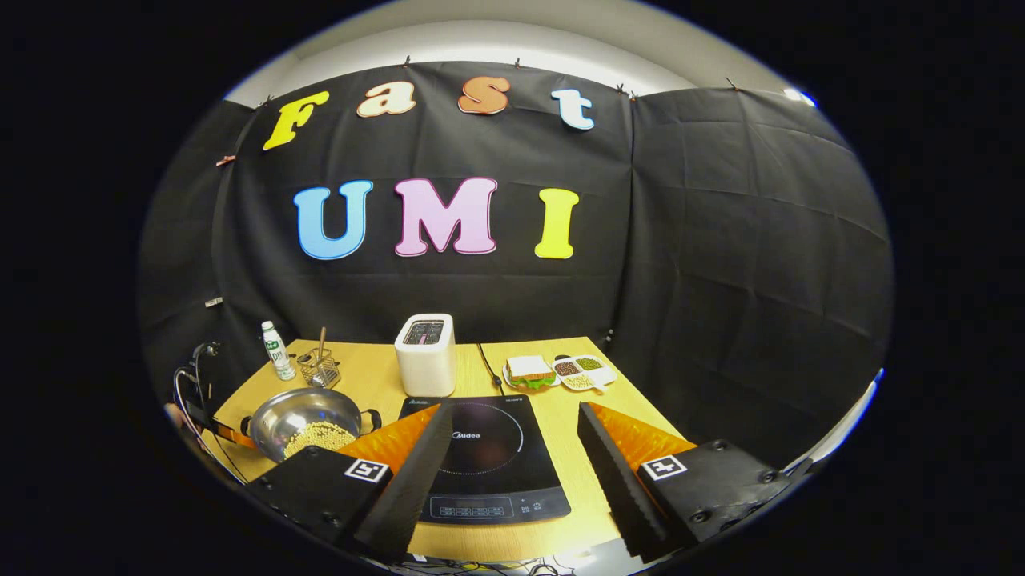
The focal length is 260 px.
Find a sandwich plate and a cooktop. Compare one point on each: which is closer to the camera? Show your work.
Sandwich plate: pixel (528, 371), depth: about 63.1 cm
Cooktop: pixel (481, 447), depth: about 37.5 cm
Depths: 37.5 < 63.1
Answer: cooktop
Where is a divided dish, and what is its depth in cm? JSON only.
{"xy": [583, 371], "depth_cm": 67.5}
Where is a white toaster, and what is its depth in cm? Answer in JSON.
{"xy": [427, 354], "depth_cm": 53.4}
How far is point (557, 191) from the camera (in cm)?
96.2
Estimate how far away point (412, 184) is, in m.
0.805
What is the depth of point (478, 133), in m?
0.803
